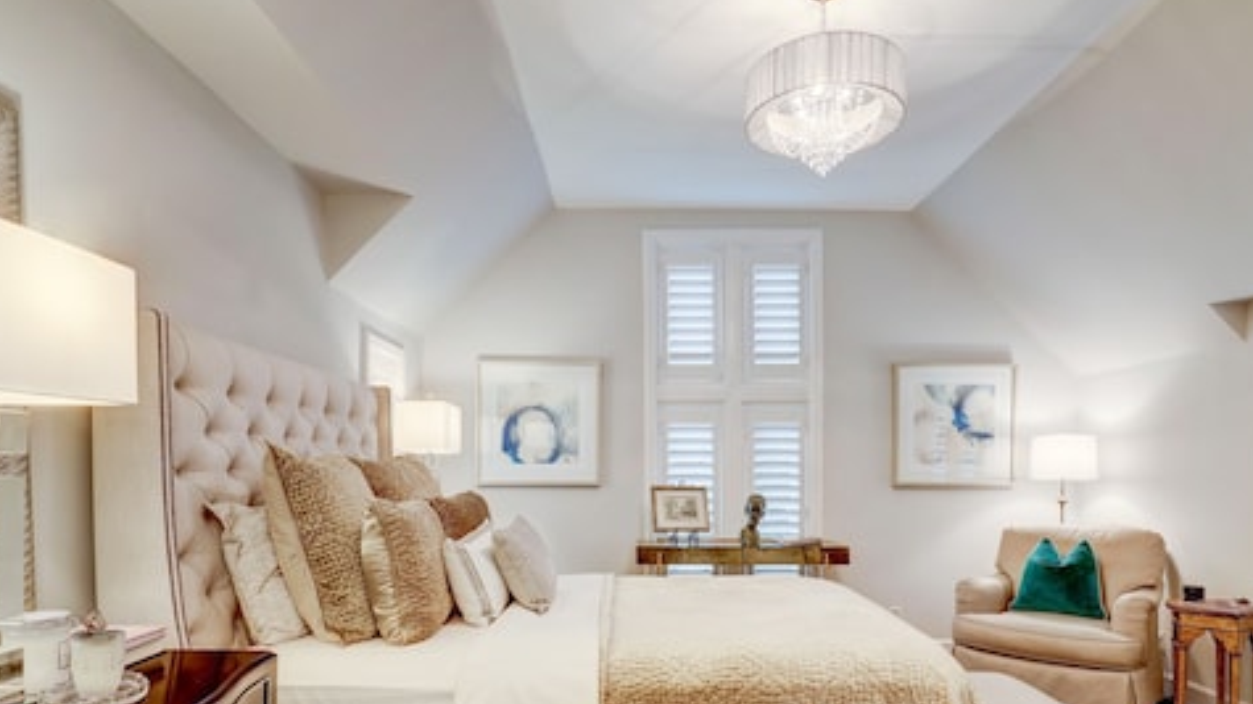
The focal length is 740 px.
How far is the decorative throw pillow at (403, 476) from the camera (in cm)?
269.8
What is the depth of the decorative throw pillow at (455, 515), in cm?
268.0
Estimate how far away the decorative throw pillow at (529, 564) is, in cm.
243.2
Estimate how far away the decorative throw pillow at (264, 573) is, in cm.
202.5
